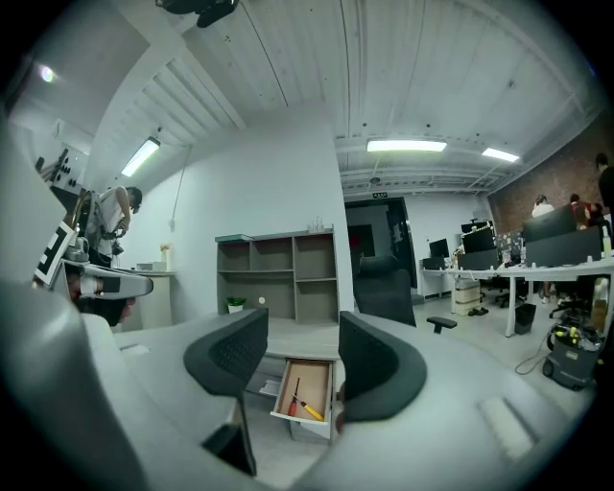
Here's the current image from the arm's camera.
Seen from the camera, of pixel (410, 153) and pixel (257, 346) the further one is pixel (410, 153).
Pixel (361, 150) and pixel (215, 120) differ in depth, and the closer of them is pixel (215, 120).
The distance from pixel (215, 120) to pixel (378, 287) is 2.61 m.
